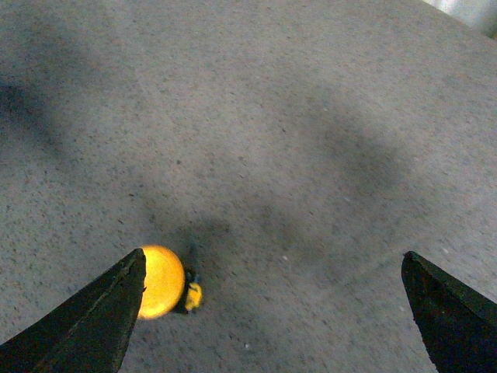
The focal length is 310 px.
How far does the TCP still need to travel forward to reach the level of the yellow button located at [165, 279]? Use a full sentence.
To be level with the yellow button located at [165, 279], the gripper must still advance 46 millimetres.
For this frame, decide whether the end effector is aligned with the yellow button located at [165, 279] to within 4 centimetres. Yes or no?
no
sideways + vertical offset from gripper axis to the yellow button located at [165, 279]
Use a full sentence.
The gripper should go 54 millimetres to the left and 57 millimetres down.
